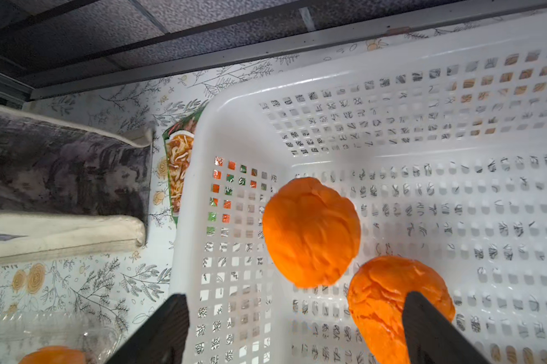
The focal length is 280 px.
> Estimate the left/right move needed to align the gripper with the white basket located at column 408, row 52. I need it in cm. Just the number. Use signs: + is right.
+7.4
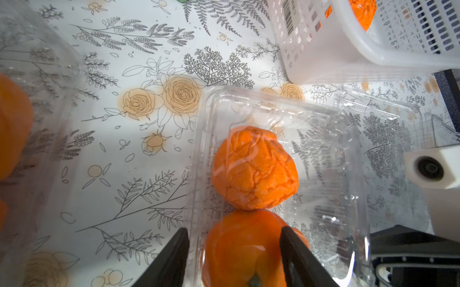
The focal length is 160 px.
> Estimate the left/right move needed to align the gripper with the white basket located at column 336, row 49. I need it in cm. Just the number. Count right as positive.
+8.8
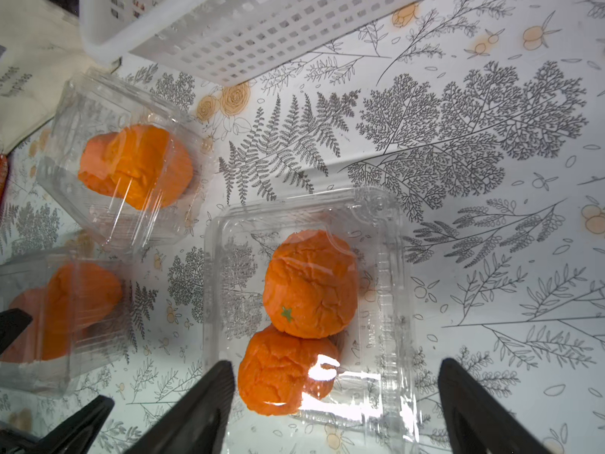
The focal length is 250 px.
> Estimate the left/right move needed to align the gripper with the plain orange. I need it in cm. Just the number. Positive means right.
-3.2
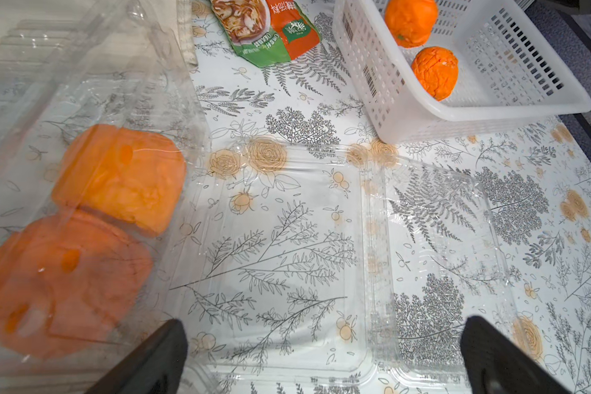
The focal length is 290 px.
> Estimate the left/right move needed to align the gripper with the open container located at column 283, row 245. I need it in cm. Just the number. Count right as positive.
-3.2
